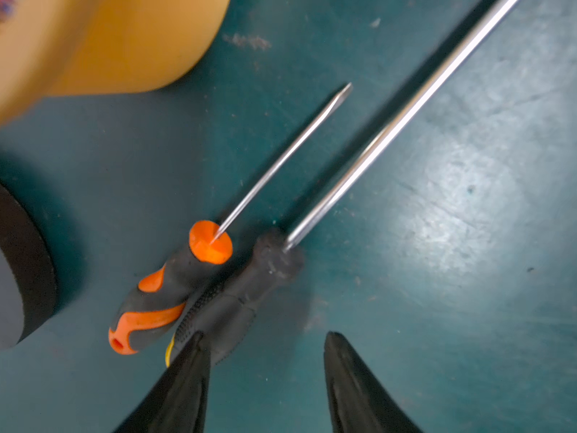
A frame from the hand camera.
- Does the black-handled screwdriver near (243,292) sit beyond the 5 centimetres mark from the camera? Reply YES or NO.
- YES
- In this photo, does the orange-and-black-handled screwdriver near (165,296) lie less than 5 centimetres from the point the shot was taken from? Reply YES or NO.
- NO
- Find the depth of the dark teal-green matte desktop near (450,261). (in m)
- About 0.100 metres.
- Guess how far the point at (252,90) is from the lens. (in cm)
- 8.7 centimetres from the camera.
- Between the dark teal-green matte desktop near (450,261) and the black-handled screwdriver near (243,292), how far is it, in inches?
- Just about 3.2 inches.
